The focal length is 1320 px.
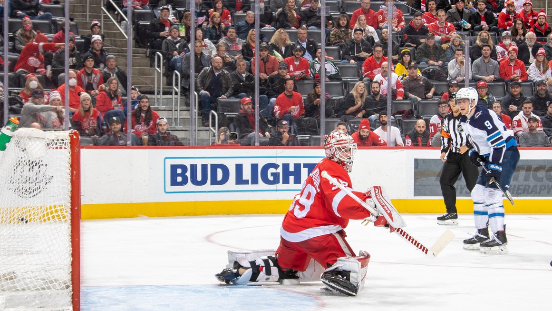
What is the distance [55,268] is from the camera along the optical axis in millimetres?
7439

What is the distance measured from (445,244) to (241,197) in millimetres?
8959

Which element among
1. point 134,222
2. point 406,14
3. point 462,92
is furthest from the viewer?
point 406,14

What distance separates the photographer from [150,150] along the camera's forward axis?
55.0 ft

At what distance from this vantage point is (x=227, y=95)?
17.1 metres

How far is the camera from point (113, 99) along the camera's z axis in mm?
16233

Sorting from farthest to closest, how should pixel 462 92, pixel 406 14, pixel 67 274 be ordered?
pixel 406 14 → pixel 462 92 → pixel 67 274

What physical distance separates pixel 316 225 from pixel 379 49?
10.3 m

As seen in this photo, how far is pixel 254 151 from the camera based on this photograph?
17.6 metres

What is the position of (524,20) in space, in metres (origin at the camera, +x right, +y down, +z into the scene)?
(4.82, -2.62, 25.53)

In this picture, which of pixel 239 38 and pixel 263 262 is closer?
pixel 263 262

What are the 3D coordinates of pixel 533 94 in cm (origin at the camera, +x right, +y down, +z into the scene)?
(370, -88, 1887)

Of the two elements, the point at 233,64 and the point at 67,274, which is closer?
the point at 67,274

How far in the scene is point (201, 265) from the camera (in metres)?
10.0

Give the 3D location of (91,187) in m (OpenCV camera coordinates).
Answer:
(-2.29, 0.39, 16.28)

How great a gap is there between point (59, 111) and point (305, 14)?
4.08m

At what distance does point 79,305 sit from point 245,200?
11041 mm

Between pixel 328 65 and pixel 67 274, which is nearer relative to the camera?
pixel 67 274

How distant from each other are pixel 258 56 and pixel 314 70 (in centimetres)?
85

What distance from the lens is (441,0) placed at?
985 inches

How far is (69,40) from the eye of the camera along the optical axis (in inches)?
624

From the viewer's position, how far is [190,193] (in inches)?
679

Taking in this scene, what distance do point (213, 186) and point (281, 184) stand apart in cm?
103
